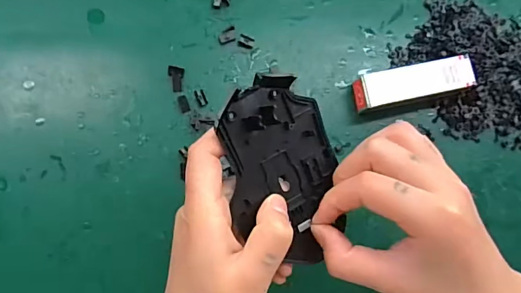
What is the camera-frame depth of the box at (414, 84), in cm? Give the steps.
Opposite edges: (353, 96), (473, 69)
Physical span across the line of sight ≈ 10.5 cm
Apparent span = √((473 - 353)² + (96 - 69)²) = 123 px
Focal length ≈ 440 px
Depth = focal length × physical span / apparent span = 440 × 10.5 / 123 = 37.6 cm
